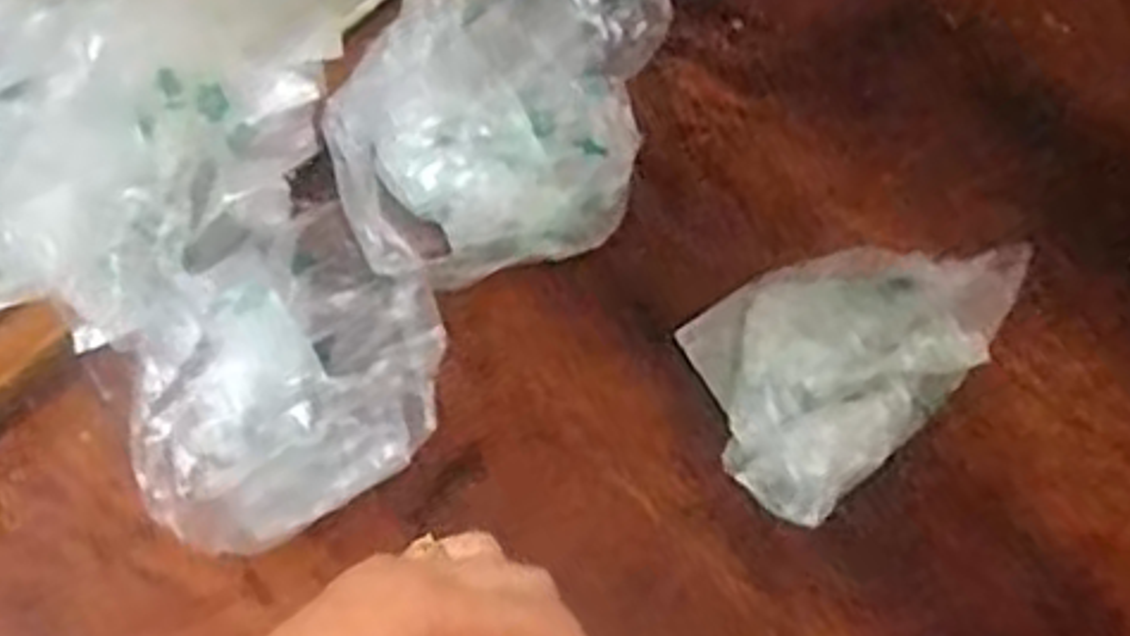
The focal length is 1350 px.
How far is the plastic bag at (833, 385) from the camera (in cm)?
68.8
